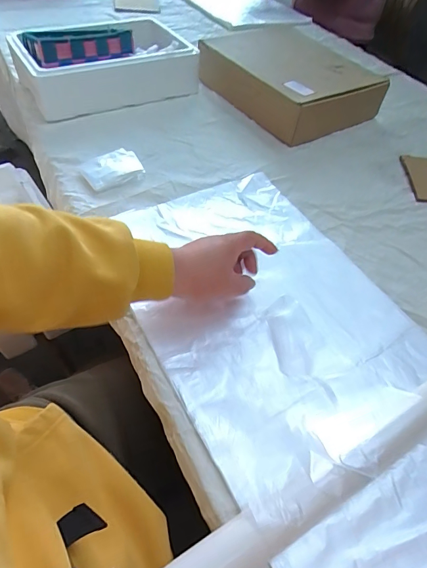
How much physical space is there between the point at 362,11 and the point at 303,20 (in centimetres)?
23.3

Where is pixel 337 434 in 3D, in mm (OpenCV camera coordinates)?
(119, 145, 358)

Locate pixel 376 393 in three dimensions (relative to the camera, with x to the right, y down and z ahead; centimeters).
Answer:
(17.2, 11.6, 39.4)

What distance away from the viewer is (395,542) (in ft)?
1.062

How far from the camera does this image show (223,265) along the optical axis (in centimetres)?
40.9

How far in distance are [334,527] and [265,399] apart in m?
0.123

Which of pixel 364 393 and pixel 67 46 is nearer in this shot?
pixel 364 393

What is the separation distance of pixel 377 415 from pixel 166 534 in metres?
0.233

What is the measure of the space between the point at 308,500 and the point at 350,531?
0.192ft

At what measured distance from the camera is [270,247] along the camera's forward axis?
1.498ft

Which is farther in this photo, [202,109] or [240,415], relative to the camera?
[202,109]

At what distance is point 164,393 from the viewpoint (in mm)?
391

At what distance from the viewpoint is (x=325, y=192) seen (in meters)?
0.611

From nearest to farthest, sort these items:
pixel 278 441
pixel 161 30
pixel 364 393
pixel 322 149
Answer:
pixel 278 441, pixel 364 393, pixel 322 149, pixel 161 30

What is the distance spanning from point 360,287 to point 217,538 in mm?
342

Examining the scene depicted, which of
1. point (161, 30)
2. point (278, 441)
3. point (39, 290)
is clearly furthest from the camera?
point (161, 30)

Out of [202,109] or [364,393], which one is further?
[202,109]

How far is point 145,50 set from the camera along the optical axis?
0.732 metres

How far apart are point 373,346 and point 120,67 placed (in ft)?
2.134

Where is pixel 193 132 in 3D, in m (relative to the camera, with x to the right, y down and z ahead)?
(-0.037, -0.282, 0.696)

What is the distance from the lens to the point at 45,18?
107.9cm

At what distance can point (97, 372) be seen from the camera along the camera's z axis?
0.517m

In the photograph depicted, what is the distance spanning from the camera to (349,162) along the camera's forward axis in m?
0.665
